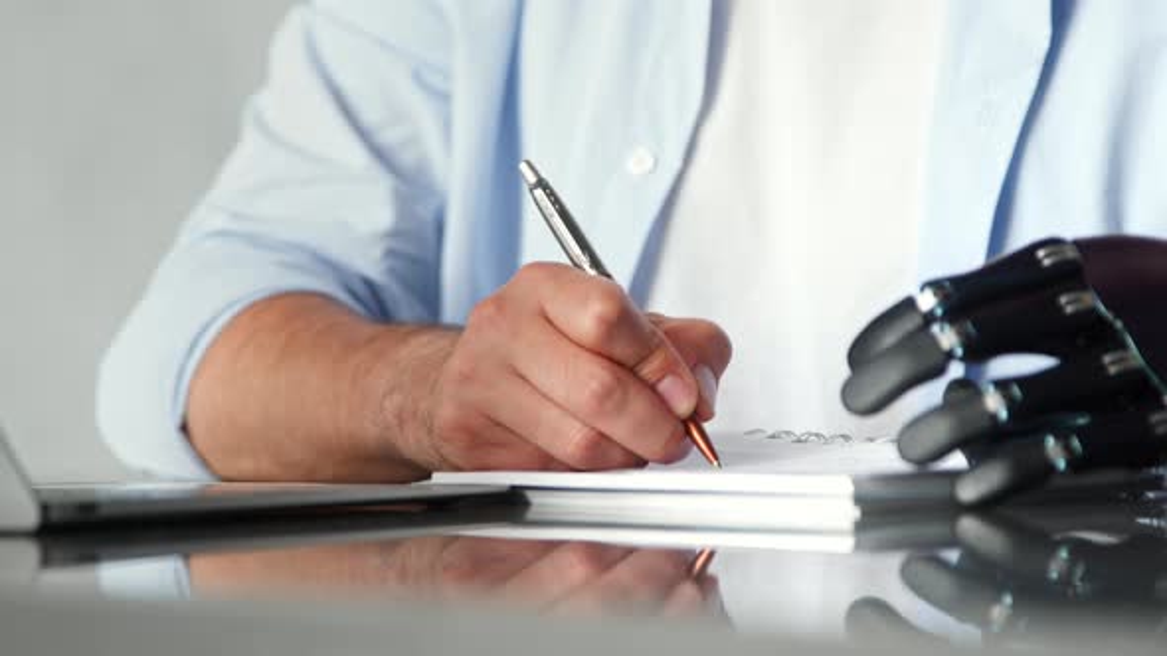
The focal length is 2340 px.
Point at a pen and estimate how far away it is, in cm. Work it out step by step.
Pixel: (590, 267)
Edge pixels: (523, 161), (720, 465)
Size in pixels = sqrt((720 - 523)^2 + (465 - 161)^2) = 362 px
True size ≈ 13.2 cm
Distance from the camera = focal length * true size / size in pixels = 2340 * 13.2 / 362 = 85.3 cm
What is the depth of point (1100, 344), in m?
0.667
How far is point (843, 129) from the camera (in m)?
1.085
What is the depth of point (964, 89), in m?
1.027
